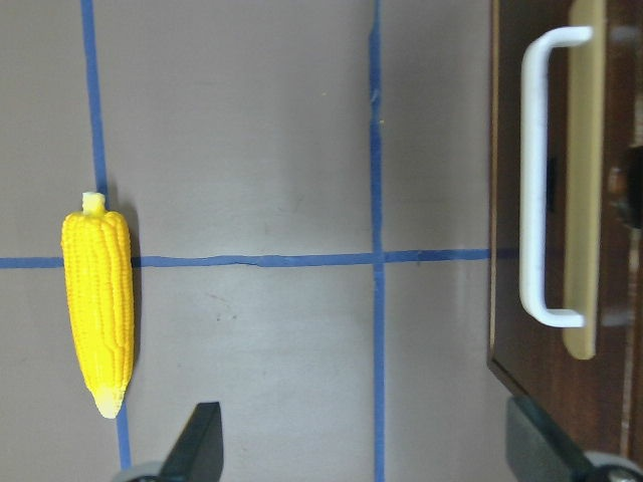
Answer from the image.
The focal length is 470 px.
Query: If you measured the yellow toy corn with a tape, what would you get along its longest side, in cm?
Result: 19.7 cm
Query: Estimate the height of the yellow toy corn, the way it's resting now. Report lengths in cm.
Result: 4.8 cm
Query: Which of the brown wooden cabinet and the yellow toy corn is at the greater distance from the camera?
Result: The yellow toy corn
